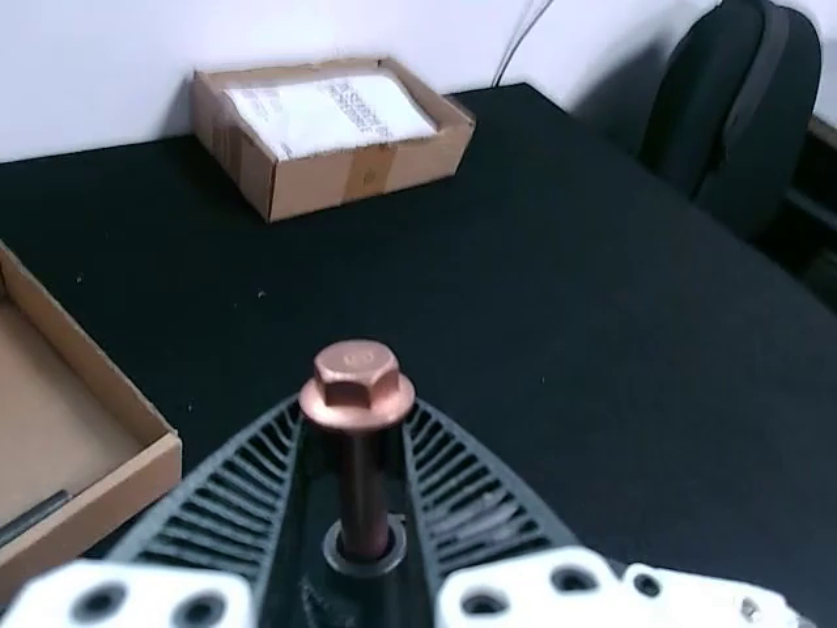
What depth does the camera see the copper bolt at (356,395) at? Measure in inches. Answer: 3.9 in.
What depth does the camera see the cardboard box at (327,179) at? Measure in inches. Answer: 15.5 in.
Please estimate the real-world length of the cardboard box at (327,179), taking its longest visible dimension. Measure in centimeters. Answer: 20.0 cm.
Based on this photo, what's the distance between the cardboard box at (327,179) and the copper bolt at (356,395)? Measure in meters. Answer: 0.316 m.
